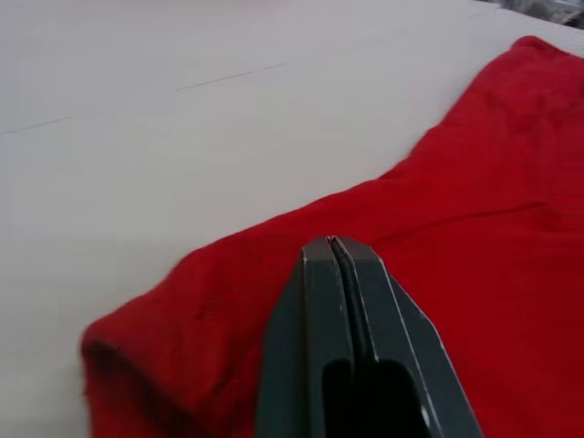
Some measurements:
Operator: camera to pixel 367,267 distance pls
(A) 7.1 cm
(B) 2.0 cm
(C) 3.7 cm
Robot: (A)
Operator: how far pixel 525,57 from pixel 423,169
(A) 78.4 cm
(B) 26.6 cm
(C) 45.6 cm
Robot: (B)
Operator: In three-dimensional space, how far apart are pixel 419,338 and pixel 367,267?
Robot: 1.7 cm
